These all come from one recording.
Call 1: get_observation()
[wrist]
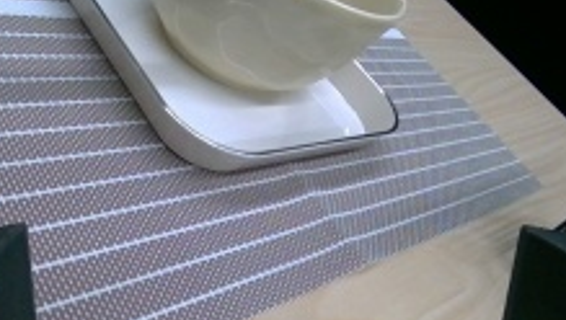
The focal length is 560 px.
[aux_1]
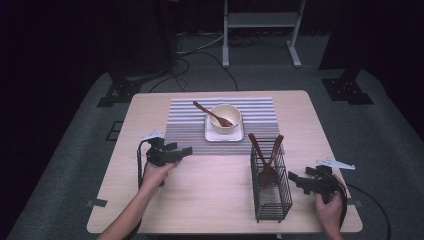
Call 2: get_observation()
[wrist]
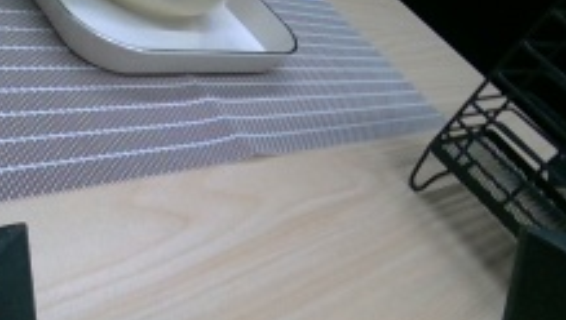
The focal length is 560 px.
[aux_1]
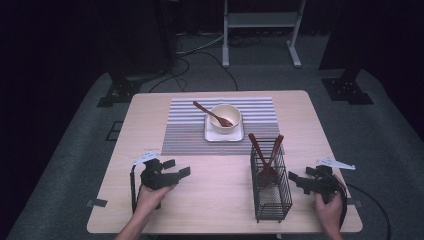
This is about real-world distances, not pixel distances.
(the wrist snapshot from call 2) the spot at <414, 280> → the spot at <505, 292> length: 66mm
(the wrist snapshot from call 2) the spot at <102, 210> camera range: 187mm
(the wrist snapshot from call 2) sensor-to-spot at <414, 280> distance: 260mm
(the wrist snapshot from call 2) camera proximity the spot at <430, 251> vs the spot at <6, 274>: The spot at <6, 274>
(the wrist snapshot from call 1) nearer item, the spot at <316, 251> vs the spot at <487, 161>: The spot at <316, 251>
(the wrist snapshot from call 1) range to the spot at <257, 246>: 208mm
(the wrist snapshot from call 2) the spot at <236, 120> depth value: 276mm
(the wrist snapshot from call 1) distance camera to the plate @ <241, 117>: 256mm
